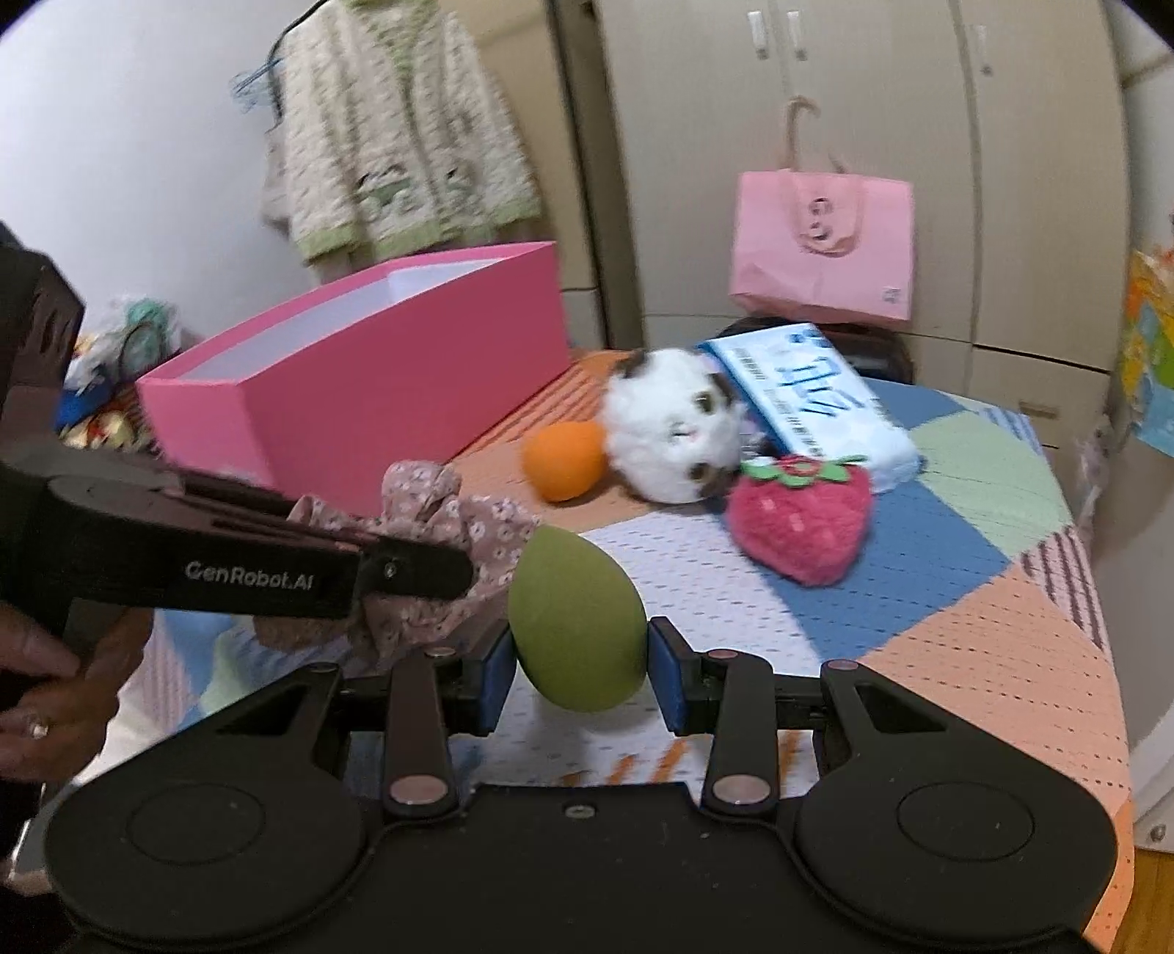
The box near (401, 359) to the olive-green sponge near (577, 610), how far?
approx. 8.7 inches
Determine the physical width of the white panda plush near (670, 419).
approx. 2.7 inches
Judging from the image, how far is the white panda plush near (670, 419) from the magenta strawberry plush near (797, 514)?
approx. 2.8 inches
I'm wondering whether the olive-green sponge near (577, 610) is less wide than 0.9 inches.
nope
